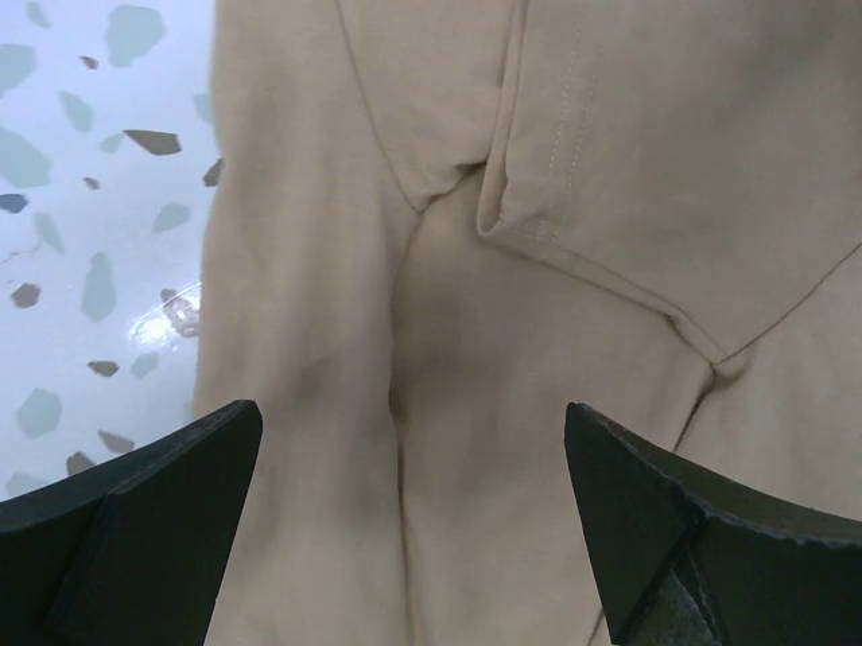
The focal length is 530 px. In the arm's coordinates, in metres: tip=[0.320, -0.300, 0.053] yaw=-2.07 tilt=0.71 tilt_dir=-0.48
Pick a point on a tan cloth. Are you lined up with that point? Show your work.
Tan cloth: at (494, 211)
Going straight down, the gripper lands at: (416, 384)
Offset right in the image ≈ 0.025 m
Offset up in the image ≈ 0.058 m
Image right, in the arm's axes = (cos(yaw), sin(yaw)) = (cos(-2.07), sin(-2.07)) = (-0.479, -0.878)
Image up, in the arm's axes = (-sin(yaw), cos(yaw)) = (0.878, -0.479)
Move = offset right * image right + offset up * image up = 0.025 * (-0.479, -0.878) + 0.058 * (0.878, -0.479) = (0.039, -0.050) m
Goal = tip + move = (0.320, -0.300) + (0.039, -0.050) = (0.359, -0.350) m
Distance to move = sqrt(0.039^2 + (-0.050)^2) = 0.063 m
Lined up (within 0.02 m)? 0.063 >= 0.02, so no
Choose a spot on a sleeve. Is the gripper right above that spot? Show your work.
Sleeve: at (340, 144)
Going straight down, the gripper lands at: (416, 384)
Offset right in the image ≈ -0.024 m
Offset up in the image ≈ 0.080 m
Image right, in the arm's axes = (cos(yaw), sin(yaw)) = (cos(-2.07), sin(-2.07)) = (-0.479, -0.878)
Image up, in the arm's axes = (-sin(yaw), cos(yaw)) = (0.878, -0.479)
Move = offset right * image right + offset up * image up = -0.024 * (-0.479, -0.878) + 0.080 * (0.878, -0.479) = (0.082, -0.017) m
Goal = tip + move = (0.320, -0.300) + (0.082, -0.017) = (0.402, -0.317) m
Distance to move = sqrt(0.082^2 + (-0.017)^2) = 0.084 m
Lined up (within 0.02 m)? 0.084 >= 0.02, so no
